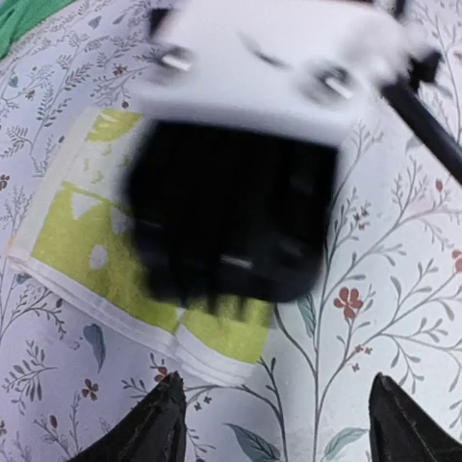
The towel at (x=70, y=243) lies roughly 15.1 centimeters from the fingertips.
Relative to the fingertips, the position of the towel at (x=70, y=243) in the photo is higher.
